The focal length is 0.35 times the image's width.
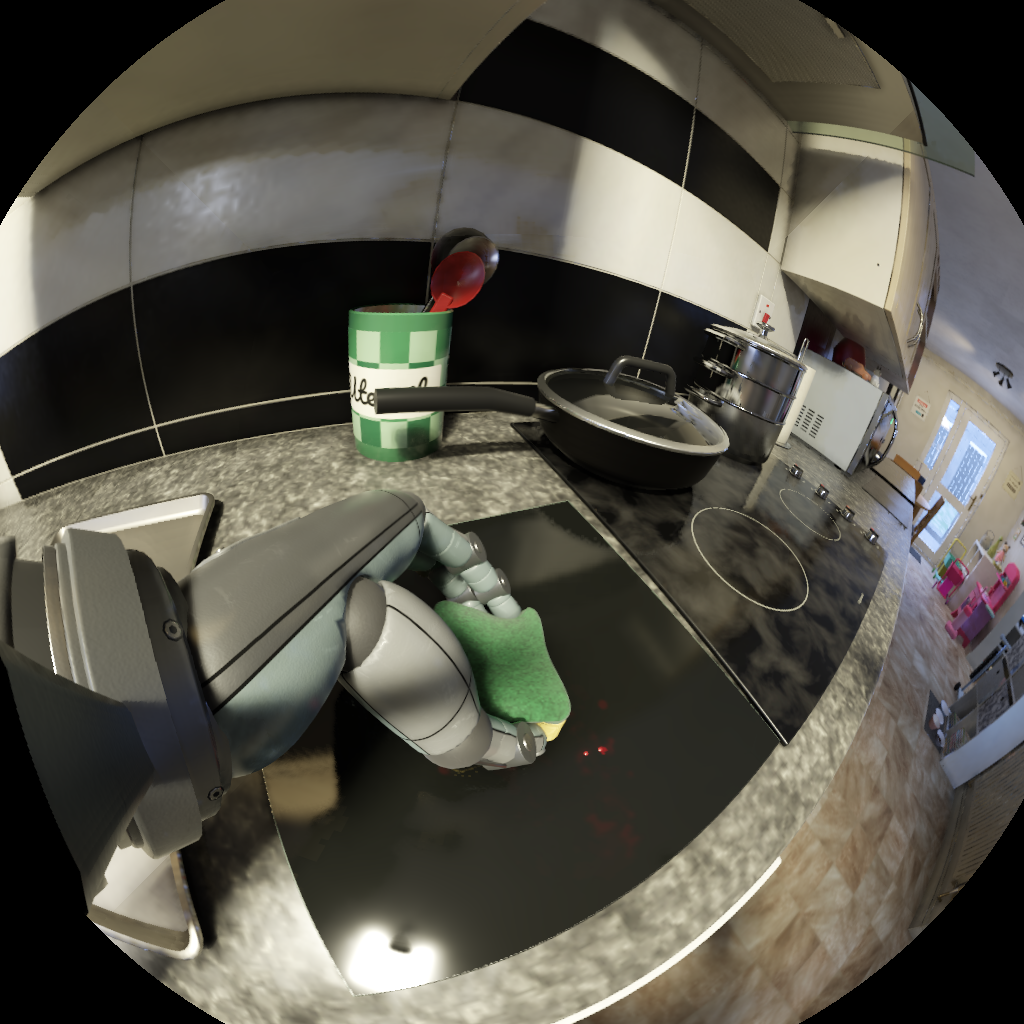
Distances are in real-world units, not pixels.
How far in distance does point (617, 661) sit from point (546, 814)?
0.372ft

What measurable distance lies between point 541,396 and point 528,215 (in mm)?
261

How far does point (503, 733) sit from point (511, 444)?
1.261 ft

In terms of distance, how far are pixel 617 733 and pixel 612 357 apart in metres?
0.564

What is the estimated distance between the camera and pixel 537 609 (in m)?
0.247

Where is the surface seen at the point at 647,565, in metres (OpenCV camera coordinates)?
(0.122, 0.048, 0.301)

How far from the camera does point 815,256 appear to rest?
0.451 metres

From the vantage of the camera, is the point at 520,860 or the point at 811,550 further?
the point at 811,550

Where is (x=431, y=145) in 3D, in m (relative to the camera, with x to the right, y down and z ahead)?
(-0.095, -0.434, 0.249)

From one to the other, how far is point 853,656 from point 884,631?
124mm

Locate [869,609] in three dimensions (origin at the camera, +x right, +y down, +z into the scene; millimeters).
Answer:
(484, 132, 290)

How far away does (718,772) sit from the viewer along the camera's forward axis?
152 mm

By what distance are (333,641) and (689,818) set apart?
213 mm

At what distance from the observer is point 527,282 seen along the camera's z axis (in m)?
0.421

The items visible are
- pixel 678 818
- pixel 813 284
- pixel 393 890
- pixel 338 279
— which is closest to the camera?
pixel 393 890

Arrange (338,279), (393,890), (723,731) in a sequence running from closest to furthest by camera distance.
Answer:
1. (393,890)
2. (723,731)
3. (338,279)

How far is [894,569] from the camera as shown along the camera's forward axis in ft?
1.238

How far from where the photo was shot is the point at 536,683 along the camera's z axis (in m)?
0.165

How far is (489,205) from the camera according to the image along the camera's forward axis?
329 mm

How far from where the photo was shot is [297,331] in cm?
33.8

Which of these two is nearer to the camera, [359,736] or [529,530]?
[359,736]

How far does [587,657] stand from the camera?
0.219 m

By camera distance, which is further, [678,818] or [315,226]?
[315,226]
